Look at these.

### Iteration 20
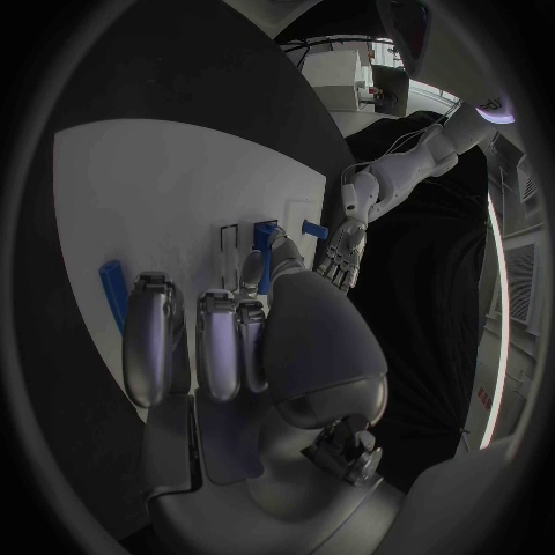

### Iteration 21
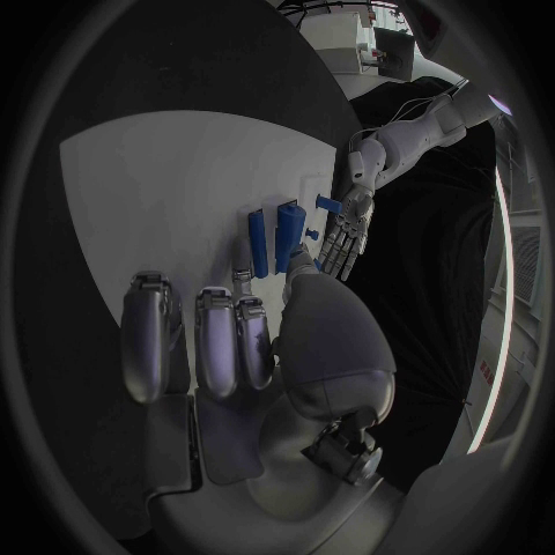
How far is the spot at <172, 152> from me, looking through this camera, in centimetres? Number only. 8.1
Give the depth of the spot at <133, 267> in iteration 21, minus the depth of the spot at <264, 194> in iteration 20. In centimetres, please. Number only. -9.7
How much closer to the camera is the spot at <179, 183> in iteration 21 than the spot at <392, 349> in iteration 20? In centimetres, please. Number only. 58.2
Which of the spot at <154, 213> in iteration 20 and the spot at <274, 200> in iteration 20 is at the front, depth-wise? spot at <154, 213> in iteration 20
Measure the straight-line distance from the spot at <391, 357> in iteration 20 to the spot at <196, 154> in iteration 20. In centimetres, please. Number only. 103.9
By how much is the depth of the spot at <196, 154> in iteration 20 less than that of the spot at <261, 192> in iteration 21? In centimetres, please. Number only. 6.5
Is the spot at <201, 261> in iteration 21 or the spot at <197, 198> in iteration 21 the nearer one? spot at <197, 198> in iteration 21
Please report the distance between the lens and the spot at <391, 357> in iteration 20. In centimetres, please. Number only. 69.2
